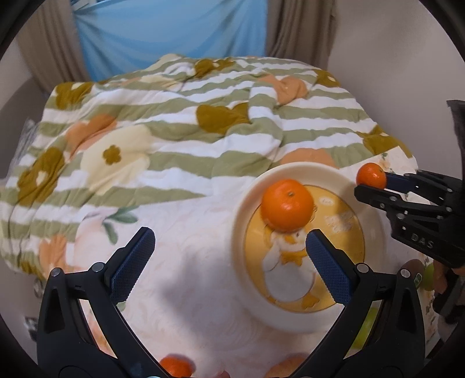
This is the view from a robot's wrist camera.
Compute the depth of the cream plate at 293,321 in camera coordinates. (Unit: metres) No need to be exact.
0.12
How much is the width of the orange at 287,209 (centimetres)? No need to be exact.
6
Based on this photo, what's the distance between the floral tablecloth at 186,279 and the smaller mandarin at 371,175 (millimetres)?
227
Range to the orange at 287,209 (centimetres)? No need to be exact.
17
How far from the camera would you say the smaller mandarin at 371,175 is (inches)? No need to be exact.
6
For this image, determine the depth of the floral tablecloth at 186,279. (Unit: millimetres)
173
